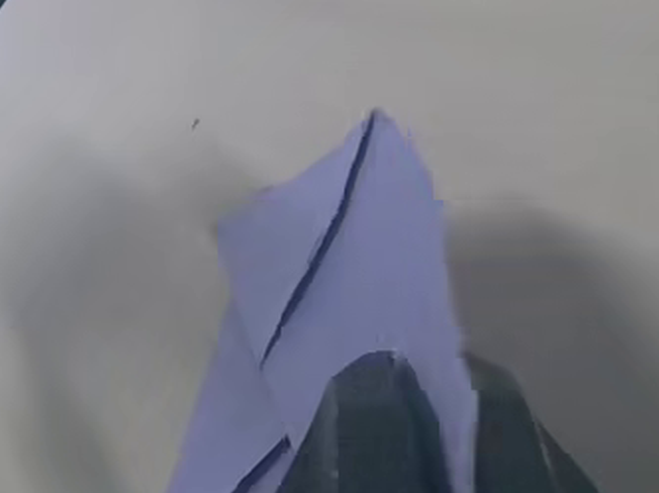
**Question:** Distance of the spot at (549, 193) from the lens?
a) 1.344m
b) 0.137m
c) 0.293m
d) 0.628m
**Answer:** b)

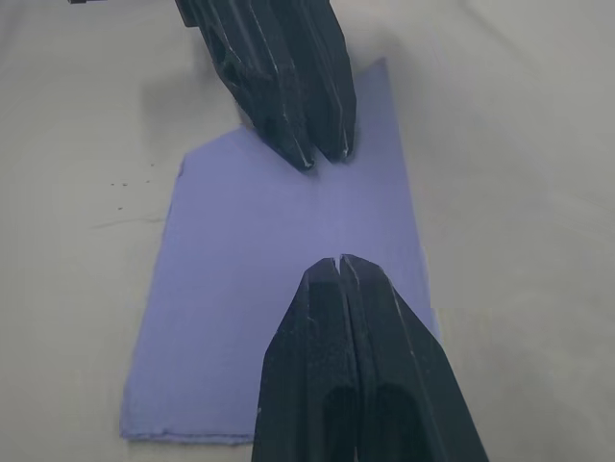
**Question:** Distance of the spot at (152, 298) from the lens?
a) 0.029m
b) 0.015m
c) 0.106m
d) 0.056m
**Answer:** c)

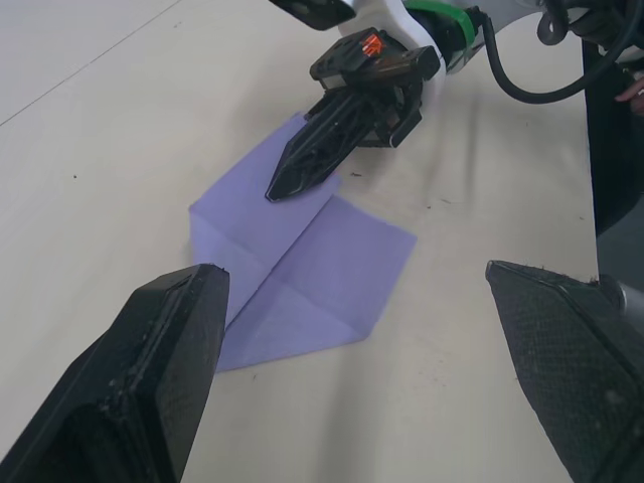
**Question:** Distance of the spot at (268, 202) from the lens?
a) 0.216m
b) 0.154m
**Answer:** a)

